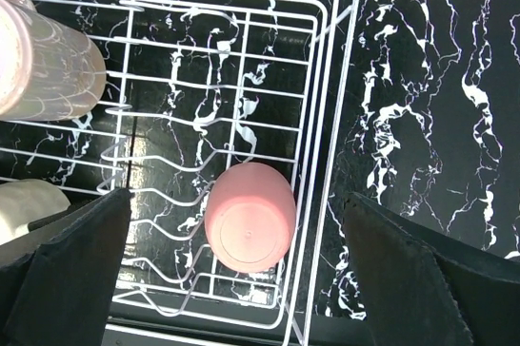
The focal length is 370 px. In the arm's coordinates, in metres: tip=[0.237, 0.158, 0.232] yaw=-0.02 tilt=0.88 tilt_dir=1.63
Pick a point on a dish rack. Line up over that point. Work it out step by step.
Dish rack: pixel (227, 54)
Where the gripper would land: (251, 181)
Gap right in the picture ~ -0.029 m
Gap up in the picture ~ 0.117 m
Picture right, in the arm's axes = (cos(yaw), sin(yaw)) = (cos(-0.02), sin(-0.02)) = (1.000, -0.020)
Picture up, in the arm's axes = (-sin(yaw), cos(yaw)) = (0.020, 1.000)
Move = gap right * picture right + gap up * picture up = -0.029 * (1.000, -0.020) + 0.117 * (0.020, 1.000) = (-0.027, 0.118) m
Target = tip + move = (0.237, 0.158) + (-0.027, 0.118) = (0.210, 0.276) m
Length of the move = sqrt((-0.027)**2 + 0.118**2) = 0.121 m
Already lined up (within 0.02 m)? 0.121 >= 0.02, so no
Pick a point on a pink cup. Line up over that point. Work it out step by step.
Pink cup: pixel (250, 216)
Where the gripper would land: (251, 181)
Gap right in the picture ~ 0.000 m
Gap up in the picture ~ -0.021 m
Picture right, in the arm's axes = (cos(yaw), sin(yaw)) = (cos(-0.02), sin(-0.02)) = (1.000, -0.020)
Picture up, in the arm's axes = (-sin(yaw), cos(yaw)) = (0.020, 1.000)
Move = gap right * picture right + gap up * picture up = 0.000 * (1.000, -0.020) + (-0.021) * (0.020, 1.000) = (0.000, -0.021) m
Target = tip + move = (0.237, 0.158) + (0.000, -0.021) = (0.237, 0.137) m
Length of the move = sqrt(0.000**2 + (-0.021)**2) = 0.021 m
Already lined up (within 0.02 m)? 0.021 >= 0.02, so no
